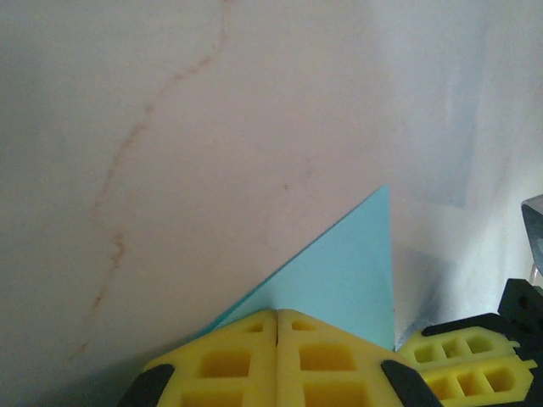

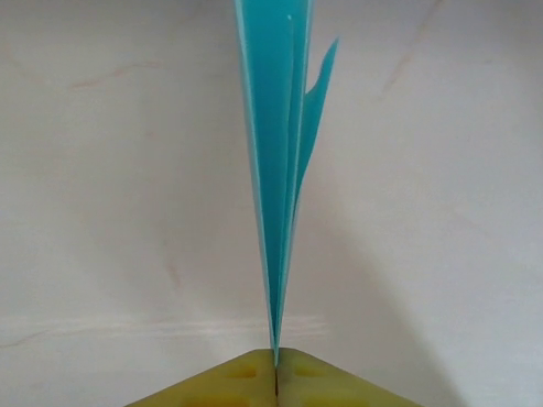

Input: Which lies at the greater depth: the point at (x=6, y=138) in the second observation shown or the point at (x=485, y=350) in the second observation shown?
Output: point at (x=485, y=350) in the second observation shown
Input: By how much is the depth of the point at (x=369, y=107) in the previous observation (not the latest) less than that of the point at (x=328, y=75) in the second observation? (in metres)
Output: 0.123
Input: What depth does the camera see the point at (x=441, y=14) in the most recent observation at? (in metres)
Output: 0.231
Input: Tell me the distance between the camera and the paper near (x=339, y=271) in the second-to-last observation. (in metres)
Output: 0.116
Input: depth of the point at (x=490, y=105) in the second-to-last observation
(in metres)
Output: 0.198
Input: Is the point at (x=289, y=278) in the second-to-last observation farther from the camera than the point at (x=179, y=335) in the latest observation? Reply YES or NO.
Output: NO.
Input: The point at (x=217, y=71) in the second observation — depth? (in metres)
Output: 0.225
